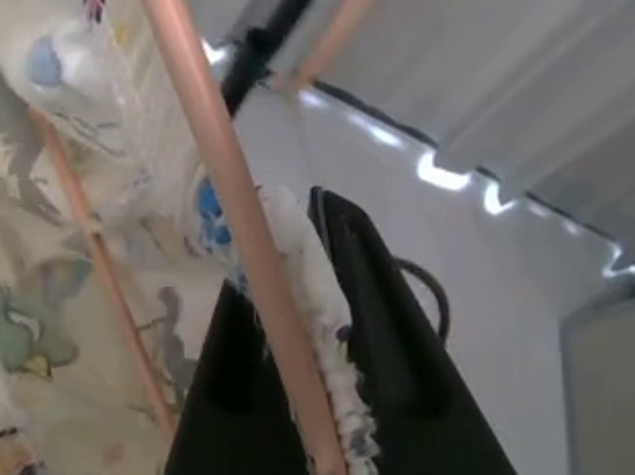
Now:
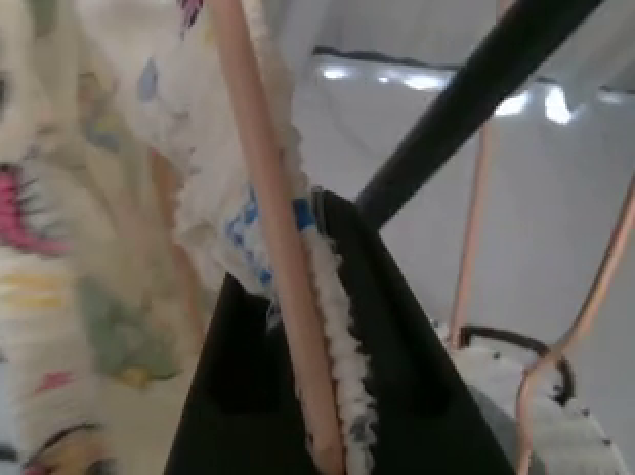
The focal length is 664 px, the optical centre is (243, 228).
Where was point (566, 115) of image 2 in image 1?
[497, 207]
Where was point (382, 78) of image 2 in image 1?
[349, 119]
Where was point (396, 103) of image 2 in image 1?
[356, 146]
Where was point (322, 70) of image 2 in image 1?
[300, 92]
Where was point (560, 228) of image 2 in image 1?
[467, 297]
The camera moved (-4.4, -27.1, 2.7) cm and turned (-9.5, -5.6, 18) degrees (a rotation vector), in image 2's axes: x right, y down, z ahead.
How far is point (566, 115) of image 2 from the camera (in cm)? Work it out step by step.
Same point in image 1: (497, 207)
Lens distortion: small
Corrected for the turn = (497, 207) rotated by (9.5, 5.6, -18) degrees = (544, -1)
Shift in y = -1 − 115 = -116 px
Pixels from centre = -1 − 228 = -229 px
Depth = (focal length × move down − pixels from centre × move ahead) / shift = (664 × (-27.1) − (-229) × 2.7) / (-116) = (-17994.4 − (-618.3)) / (-116) = -17376.1 / (-116) = 149.8 cm
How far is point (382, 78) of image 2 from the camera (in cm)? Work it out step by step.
Same point in image 1: (349, 119)
Lens distortion: small
Corrected for the turn = (349, 119) rotated by (9.5, 5.6, -18) degrees = (363, -40)
Shift in y = -40 − 78 = -118 px
Pixels from centre = -40 − 228 = -268 px
Depth = (focal length × move down − pixels from centre × move ahead) / shift = (664 × (-27.1) − (-268) × 2.7) / (-118) = (-17994.4 − (-723.6)) / (-118) = -17270.8 / (-118) = 146.4 cm
